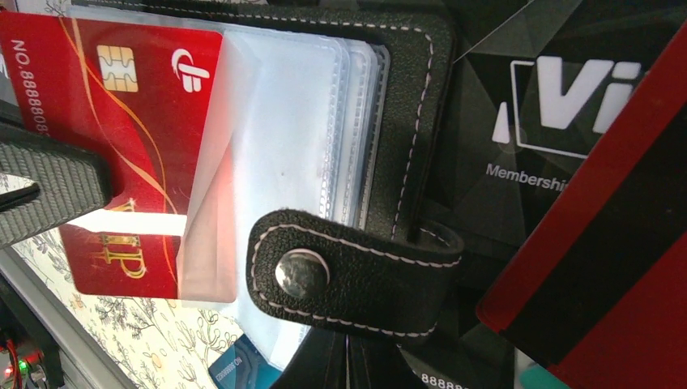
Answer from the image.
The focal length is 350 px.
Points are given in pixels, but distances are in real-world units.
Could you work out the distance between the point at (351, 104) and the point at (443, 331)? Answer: Around 5.8 centimeters.
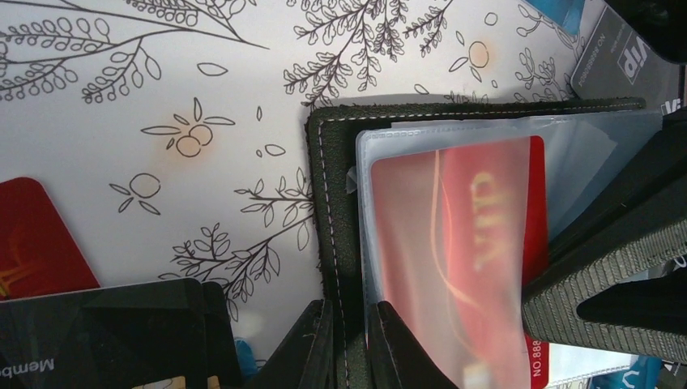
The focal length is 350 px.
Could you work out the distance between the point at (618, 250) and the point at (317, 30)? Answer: Around 9.9 centimeters.
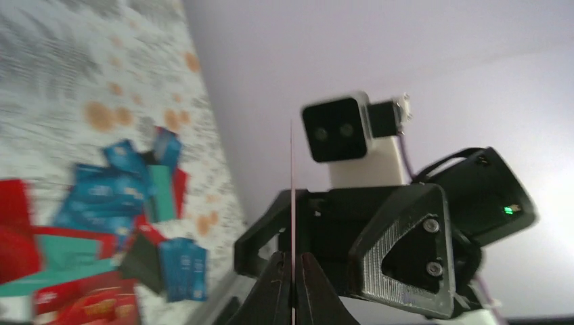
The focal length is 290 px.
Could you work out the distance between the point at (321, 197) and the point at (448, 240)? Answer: Around 8.3 centimeters.
